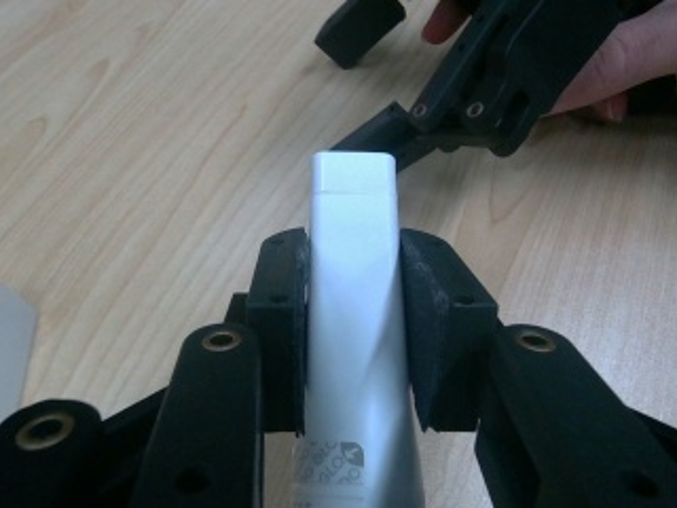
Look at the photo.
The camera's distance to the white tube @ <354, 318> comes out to 9 cm.
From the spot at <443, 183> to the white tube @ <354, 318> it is 12 cm.
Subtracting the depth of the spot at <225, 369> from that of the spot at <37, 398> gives 9 cm.
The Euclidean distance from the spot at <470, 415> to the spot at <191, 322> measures 11 cm.
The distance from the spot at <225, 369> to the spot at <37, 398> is 13 cm.
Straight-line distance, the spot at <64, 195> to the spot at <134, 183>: 3 cm.
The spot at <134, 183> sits 20 cm from the camera.
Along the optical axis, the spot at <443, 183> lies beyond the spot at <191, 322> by 3 cm.
